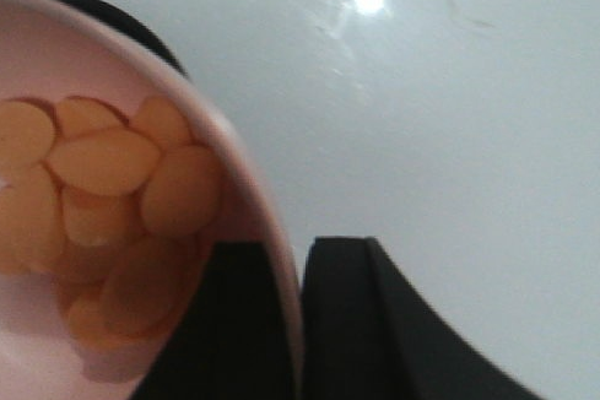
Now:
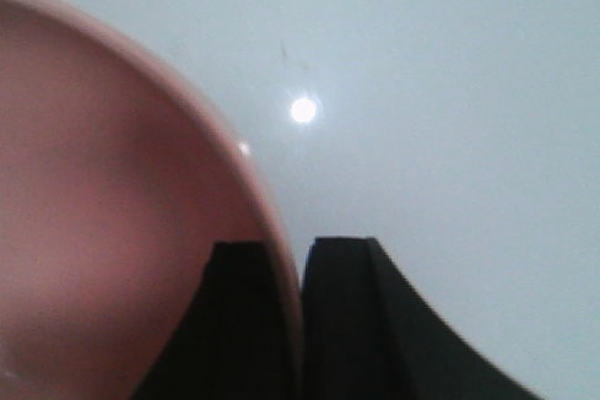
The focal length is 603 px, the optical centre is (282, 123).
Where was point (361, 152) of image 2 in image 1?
[576, 155]
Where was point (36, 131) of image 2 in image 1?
hidden
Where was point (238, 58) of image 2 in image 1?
[417, 25]
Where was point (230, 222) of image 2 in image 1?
moved
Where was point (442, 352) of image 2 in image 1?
on the gripper
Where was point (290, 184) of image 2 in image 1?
[487, 190]
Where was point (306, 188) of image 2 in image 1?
[507, 196]
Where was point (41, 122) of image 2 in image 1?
hidden
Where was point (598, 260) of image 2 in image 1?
out of view
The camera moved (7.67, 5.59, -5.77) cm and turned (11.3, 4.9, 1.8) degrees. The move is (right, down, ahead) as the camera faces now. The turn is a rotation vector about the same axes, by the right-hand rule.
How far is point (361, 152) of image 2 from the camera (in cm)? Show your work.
Same point in image 1: (576, 155)
Lens distortion: small
With the camera's turn undone = (576, 155) rotated by (-11.3, -4.9, -1.8) degrees = (524, 265)
Parallax in x = 524 - 361 = 163 px
Pixels from centre = 524 - 282 = 242 px
Depth = (focal length * move right - pixels from centre * move ahead) / parallax = (603 * 7.67 - 242 * (-5.77)) / 163 = (4625.01 - (-1396.34)) / 163 = 6021.35 / 163 = 36.9 cm
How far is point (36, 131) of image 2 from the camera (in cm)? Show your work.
Same point in image 1: hidden, so can't triangulate
Depth: about 14.2 cm
